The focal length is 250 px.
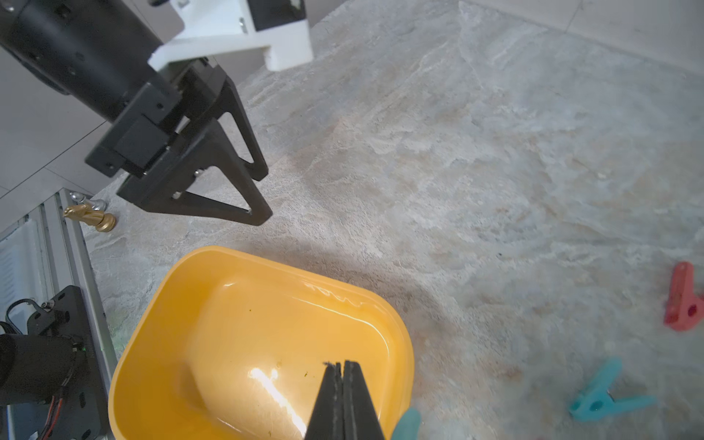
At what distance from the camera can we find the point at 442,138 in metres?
0.324

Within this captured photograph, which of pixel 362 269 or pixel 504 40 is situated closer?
pixel 362 269

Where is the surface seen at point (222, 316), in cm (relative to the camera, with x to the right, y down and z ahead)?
(-13.8, 9.1, 28.4)

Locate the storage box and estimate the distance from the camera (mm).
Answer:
[159, 312], 241 mm

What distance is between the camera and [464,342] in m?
0.231

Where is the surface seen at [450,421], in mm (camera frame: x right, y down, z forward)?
(92, 151, 210)

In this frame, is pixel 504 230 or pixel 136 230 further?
pixel 136 230

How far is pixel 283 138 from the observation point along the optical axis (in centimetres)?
39.6

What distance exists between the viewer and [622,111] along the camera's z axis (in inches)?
11.02

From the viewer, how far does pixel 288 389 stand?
9.47 inches

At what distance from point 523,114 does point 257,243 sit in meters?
0.370

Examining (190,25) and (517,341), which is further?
(517,341)

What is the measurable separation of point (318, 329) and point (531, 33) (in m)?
0.480

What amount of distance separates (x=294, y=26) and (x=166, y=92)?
74 mm

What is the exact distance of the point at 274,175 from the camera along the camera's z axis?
368 millimetres

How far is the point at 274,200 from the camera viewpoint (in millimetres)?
348

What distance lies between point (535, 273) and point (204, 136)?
11.66 inches

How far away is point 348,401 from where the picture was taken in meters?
0.073
